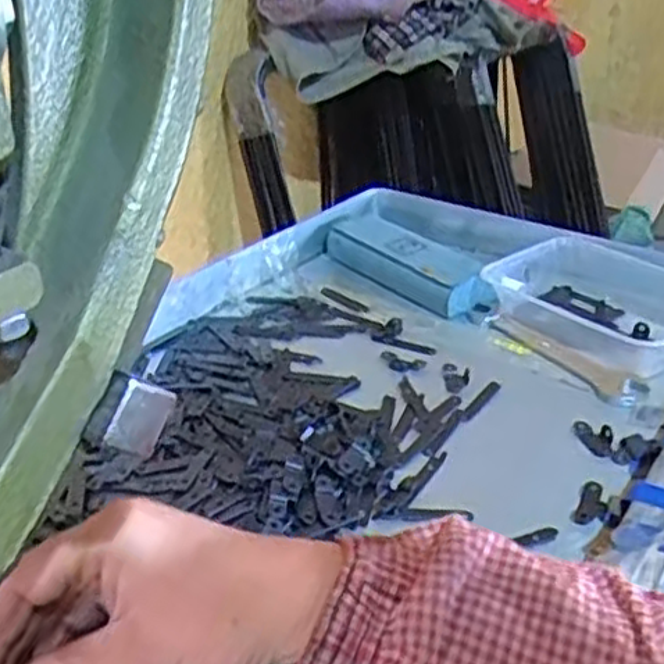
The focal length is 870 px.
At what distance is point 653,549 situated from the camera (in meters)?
0.43

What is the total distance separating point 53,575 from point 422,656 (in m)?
0.14

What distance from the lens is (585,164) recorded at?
177.1 cm

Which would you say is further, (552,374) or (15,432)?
(552,374)

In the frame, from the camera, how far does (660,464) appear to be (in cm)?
49.0

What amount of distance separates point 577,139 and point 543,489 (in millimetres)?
1368

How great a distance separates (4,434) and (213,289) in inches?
18.06

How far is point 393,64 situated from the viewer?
57.85 inches

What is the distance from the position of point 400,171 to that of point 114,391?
5.012 ft

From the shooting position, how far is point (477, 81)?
4.991 ft

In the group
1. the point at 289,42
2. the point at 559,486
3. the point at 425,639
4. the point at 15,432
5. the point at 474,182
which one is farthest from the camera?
the point at 474,182

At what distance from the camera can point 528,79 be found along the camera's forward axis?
1660 millimetres

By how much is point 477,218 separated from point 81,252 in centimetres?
58.4

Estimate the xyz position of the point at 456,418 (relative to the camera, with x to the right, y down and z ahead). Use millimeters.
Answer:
(80, 56, 564)

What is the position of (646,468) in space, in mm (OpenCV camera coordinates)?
(186, 81, 521)

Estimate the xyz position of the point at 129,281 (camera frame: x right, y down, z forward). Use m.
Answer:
(-0.054, -0.014, 0.235)

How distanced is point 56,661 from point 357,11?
1.30 meters

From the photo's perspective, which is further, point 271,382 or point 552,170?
point 552,170

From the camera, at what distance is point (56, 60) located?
231 mm

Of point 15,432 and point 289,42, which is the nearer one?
point 15,432

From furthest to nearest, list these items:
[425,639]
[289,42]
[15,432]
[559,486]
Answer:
[289,42] → [559,486] → [425,639] → [15,432]

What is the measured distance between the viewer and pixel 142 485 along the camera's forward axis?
49.0cm

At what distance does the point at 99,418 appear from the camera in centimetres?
23.6
